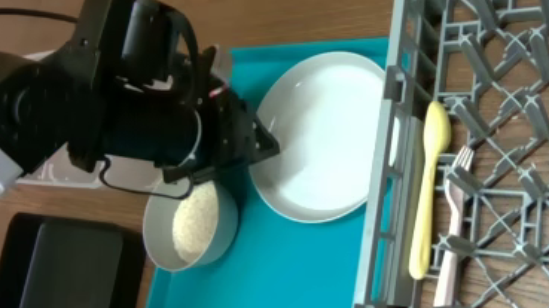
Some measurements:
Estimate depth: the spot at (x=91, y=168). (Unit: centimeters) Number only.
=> 38.7
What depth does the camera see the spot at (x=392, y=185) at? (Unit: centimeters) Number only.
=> 38.6
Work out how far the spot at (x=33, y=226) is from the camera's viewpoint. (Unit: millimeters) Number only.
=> 801
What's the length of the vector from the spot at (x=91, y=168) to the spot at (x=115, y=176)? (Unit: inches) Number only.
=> 9.4
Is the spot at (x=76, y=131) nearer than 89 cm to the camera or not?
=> yes
